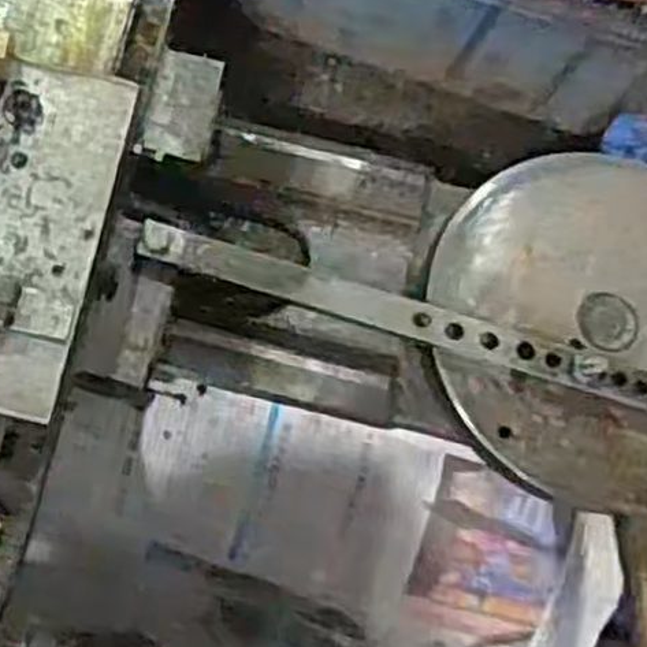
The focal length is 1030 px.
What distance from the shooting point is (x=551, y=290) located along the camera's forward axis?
23.06 inches

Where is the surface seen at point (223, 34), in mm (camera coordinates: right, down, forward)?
(-72, -211, 737)

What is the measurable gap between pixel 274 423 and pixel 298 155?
6.56 inches

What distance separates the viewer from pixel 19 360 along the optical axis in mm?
469

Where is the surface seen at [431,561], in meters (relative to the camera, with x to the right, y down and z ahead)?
(0.062, 0.143, 0.681)

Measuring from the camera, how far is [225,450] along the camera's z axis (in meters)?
0.654

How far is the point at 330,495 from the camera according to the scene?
66.1cm

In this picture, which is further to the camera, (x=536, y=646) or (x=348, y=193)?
(x=536, y=646)

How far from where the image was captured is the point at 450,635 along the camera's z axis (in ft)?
2.320

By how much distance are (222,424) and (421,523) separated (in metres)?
0.132

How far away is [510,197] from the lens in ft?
1.941

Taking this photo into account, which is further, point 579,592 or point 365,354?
point 579,592

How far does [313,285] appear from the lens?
0.561 meters

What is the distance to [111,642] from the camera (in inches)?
51.58

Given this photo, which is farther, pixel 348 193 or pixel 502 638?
pixel 502 638

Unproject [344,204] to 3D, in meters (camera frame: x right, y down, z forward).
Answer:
(0.011, -0.070, 0.610)

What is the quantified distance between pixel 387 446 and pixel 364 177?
0.548ft

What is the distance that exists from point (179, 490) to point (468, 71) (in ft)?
1.145

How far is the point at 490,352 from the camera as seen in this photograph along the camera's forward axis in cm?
55.9

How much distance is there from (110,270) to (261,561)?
0.767 feet

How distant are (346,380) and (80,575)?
860 millimetres
